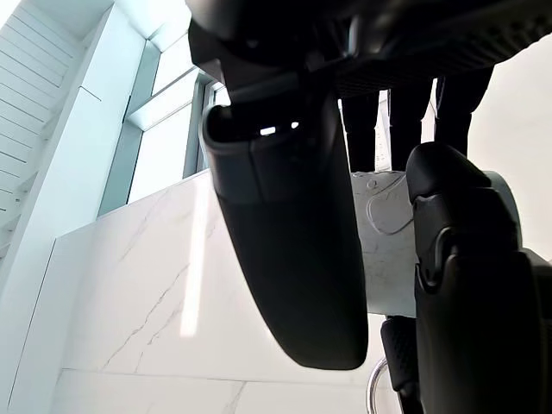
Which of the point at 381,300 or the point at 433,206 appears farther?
the point at 381,300

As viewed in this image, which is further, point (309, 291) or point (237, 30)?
point (309, 291)

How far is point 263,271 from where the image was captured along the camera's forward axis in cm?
6.2

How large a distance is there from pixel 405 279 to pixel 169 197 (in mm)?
1023

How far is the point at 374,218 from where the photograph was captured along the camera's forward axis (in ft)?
0.338

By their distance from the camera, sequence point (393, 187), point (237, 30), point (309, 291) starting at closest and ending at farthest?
point (237, 30) < point (309, 291) < point (393, 187)

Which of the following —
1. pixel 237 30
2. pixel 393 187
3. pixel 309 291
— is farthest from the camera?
pixel 393 187

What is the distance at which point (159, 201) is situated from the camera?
102.1 cm

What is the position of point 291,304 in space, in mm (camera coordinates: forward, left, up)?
(67, -2, -24)

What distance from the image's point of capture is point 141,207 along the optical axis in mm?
1065

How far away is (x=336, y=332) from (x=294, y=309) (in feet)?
0.049

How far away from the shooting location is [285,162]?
0.157ft

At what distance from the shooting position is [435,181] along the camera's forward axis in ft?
0.238

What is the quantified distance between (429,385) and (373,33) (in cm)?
8.1

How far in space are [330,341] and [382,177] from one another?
0.067m

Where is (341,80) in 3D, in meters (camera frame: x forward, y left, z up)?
(0.064, -0.015, 0.032)

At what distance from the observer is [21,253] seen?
1.191 meters

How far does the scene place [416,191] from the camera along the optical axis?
0.079 metres

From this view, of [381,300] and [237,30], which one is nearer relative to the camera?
[237,30]

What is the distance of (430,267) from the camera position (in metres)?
0.065

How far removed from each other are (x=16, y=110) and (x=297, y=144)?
2.333m

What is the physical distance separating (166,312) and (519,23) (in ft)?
2.914

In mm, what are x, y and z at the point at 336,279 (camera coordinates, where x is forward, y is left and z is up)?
(62, -13, -17)
